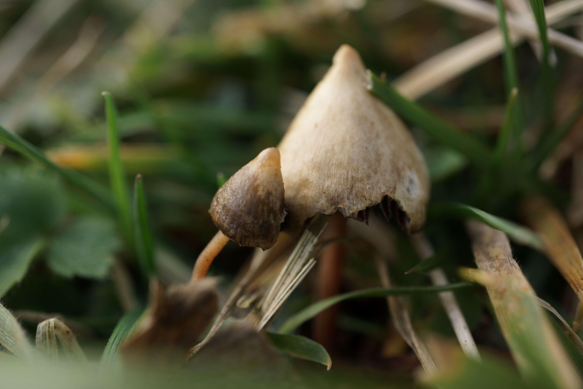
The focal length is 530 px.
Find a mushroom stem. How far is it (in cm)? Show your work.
Location: (329, 280)
Edges: (324, 347), (336, 212)
Size in the image = √((336 − 324)² + (347 − 212)²) = 136 px
Real size ≈ 1.3 cm
Depth = focal length × real size / size in the image = 530 × 1.3 / 136 = 5.1 cm
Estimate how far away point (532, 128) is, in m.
0.069
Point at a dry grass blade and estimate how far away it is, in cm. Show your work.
Location: (276, 290)
Edges: (188, 357), (316, 240)
Size in the image = √((316 − 188)² + (357 − 240)²) = 173 px
Real size ≈ 1.5 cm
Depth = focal length × real size / size in the image = 530 × 1.5 / 173 = 4.6 cm
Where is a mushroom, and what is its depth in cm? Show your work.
Location: (350, 168)
Edges: (331, 346), (354, 49)
Size in the image = √((354 − 331)² + (346 − 49)²) = 298 px
Real size ≈ 2.5 cm
Depth = focal length × real size / size in the image = 530 × 2.5 / 298 = 4.4 cm
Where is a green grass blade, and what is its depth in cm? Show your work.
Location: (359, 294)
Edges: (277, 331), (471, 284)
Size in the image = √((471 − 277)² + (331 − 284)²) = 200 px
Real size ≈ 1.8 cm
Depth = focal length × real size / size in the image = 530 × 1.8 / 200 = 4.8 cm
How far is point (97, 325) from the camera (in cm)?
5.1
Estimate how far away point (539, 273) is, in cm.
5.5
